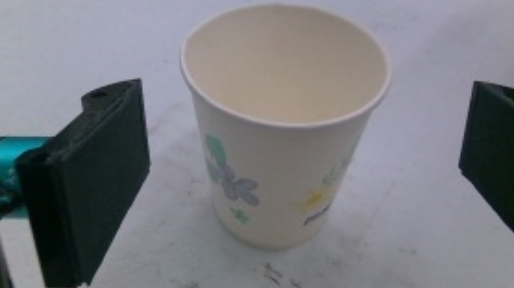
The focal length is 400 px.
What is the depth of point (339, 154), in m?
0.131
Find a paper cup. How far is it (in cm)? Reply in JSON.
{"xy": [285, 69], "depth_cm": 17.4}
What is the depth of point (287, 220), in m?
0.151
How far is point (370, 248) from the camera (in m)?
0.172
